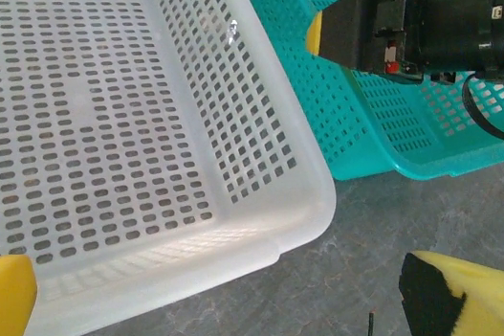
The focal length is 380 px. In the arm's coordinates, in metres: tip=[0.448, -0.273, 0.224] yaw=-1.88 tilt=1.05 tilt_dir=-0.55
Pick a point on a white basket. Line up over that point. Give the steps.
White basket: at (107, 123)
Where the gripper would land: (135, 314)
Error right in the image ~ -0.021 m
Error up in the image ~ 0.157 m
Image right, in the arm's axes = (cos(yaw), sin(yaw)) = (cos(-1.88), sin(-1.88)) = (-0.304, -0.953)
Image up, in the arm's axes = (-sin(yaw), cos(yaw)) = (0.953, -0.304)
Move = error right * image right + error up * image up = -0.021 * (-0.304, -0.953) + 0.157 * (0.953, -0.304) = (0.156, -0.028) m
New position = tip + move = (0.448, -0.273) + (0.156, -0.028) = (0.604, -0.301) m
Length of the move = sqrt(0.156**2 + (-0.028)**2) = 0.158 m
Lined up to begin with (within 0.02 m)? 0.158 >= 0.02, so no
